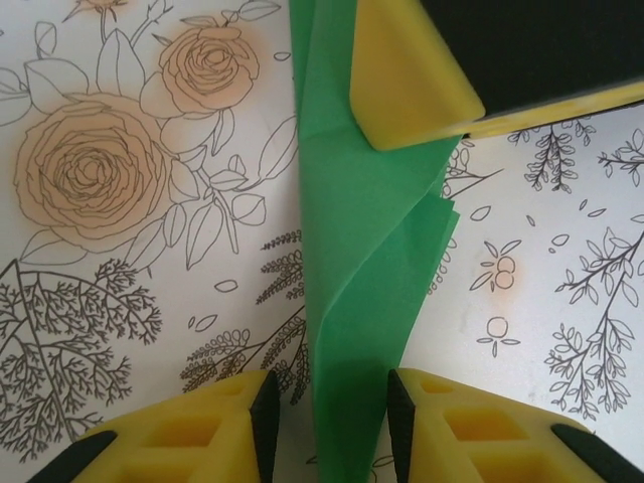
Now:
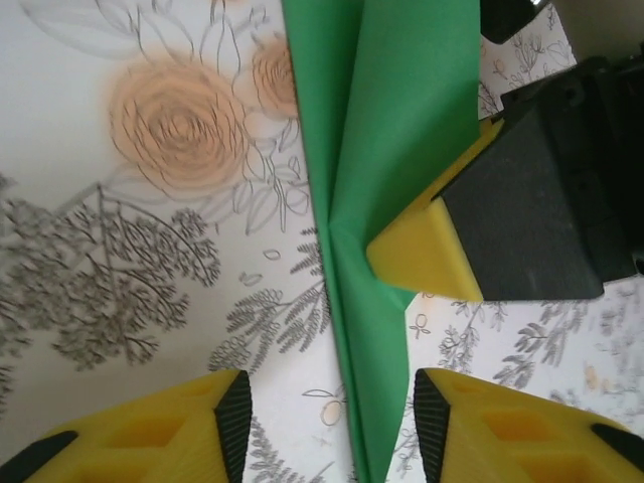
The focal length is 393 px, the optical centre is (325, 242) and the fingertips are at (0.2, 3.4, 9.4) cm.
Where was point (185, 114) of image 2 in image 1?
[91, 154]
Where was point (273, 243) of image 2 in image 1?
[225, 270]
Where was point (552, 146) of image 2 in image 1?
out of view
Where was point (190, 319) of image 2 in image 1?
[135, 385]
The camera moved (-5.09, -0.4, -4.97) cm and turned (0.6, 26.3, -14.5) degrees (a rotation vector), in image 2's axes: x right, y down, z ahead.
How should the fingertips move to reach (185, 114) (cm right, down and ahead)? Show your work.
Match in image 1: (91, 154)
Lens distortion: small
Without the rotation = (91, 154) rotated by (-0.6, -26.3, 14.5) degrees = (-219, -5)
Parallax in x = -219 − 185 = -404 px
Pixels from centre = -219 − 325 = -544 px
Depth = (focal length × move right − pixels from centre × move ahead) ÷ parallax = (393 × (-5.09) − (-544) × (-4.97)) ÷ (-404) = (-2000.37 − 2703.68) ÷ (-404) = -4704.05 ÷ (-404) = 11.6 cm
Right of the camera = (x − centre x) × depth ÷ focal length = (185 − 325) × 11.6 ÷ 393 = -4.1 cm
Down from the camera = (y − centre y) × depth ÷ focal length = (114 − 242) × 11.6 ÷ 393 = -3.8 cm
From the fingertips = (right, down, depth) − fingertips = (-4.1, -3.8, 11.6) − (0.2, 3.4, 9.4) = (-4.3, -7.2, 2.2) cm
Would closing now pinch that exact spot? no
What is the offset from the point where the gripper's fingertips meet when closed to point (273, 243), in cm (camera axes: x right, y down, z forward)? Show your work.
Match in image 1: (225, 270)
Lens distortion: small
Without the rotation = (225, 270) rotated by (-0.6, -26.3, 14.5) degrees = (-16, 222)
Parallax in x = -16 − 273 = -289 px
Pixels from centre = -16 − 325 = -341 px
Depth = (focal length × move right − pixels from centre × move ahead) ÷ parallax = (393 × (-5.09) − (-341) × (-4.97)) ÷ (-289) = (-2000.37 − 1694.77) ÷ (-289) = -3695.14 ÷ (-289) = 12.8 cm
Right of the camera = (x − centre x) × depth ÷ focal length = (273 − 325) × 12.8 ÷ 393 = -1.7 cm
Down from the camera = (y − centre y) × depth ÷ focal length = (243 − 242) × 12.8 ÷ 393 = 0.0 cm
From the fingertips = (right, down, depth) − fingertips = (-1.7, 0.0, 12.8) − (0.2, 3.4, 9.4) = (-1.9, -3.4, 3.4) cm
Would closing now pinch that exact spot? no
